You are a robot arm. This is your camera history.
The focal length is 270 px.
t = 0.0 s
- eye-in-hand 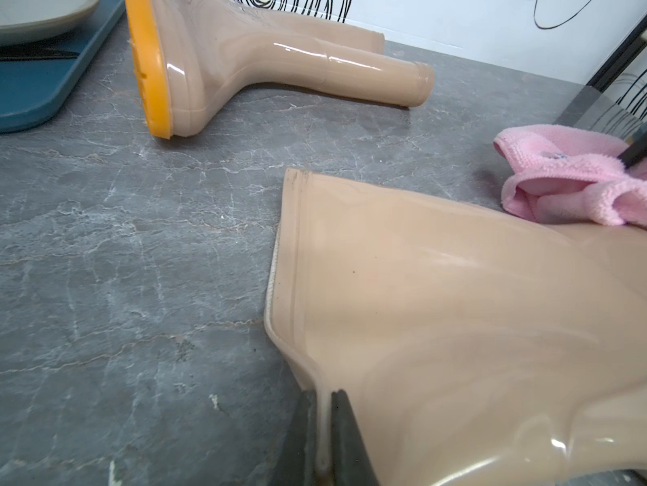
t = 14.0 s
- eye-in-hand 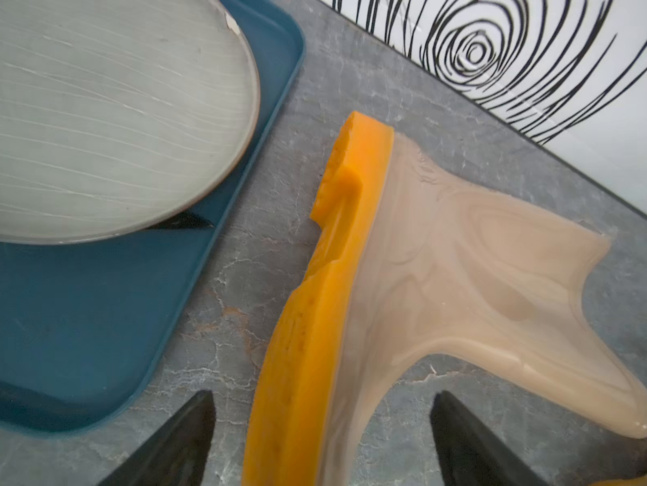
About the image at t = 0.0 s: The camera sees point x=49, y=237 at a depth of six inches.
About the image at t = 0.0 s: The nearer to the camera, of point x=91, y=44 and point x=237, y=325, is point x=237, y=325.
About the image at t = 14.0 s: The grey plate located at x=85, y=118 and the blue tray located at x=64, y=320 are four inches apart.
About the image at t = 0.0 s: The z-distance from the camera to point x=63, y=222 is six inches.
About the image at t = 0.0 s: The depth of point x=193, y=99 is seven inches.
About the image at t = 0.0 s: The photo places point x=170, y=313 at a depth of five inches.
